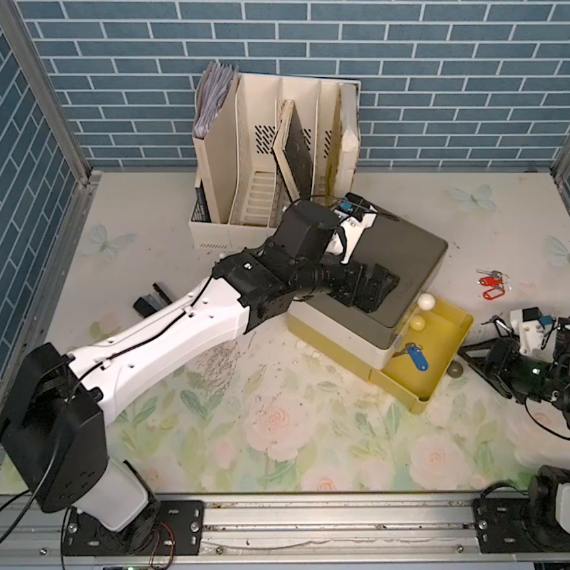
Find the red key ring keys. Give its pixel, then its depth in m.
(494, 279), 1.046 m
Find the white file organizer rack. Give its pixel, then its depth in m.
(274, 143), 0.993 m
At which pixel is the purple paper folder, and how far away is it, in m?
(216, 82), 0.965 m
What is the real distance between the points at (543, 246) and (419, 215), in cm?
27.2
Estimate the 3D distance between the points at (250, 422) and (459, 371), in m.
0.372
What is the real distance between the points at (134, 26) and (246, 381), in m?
0.708
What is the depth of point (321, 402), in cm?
87.9
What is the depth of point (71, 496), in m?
0.454
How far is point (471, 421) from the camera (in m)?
0.863
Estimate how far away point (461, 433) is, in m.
0.848
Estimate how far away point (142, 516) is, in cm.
64.5
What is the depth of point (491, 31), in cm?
99.0
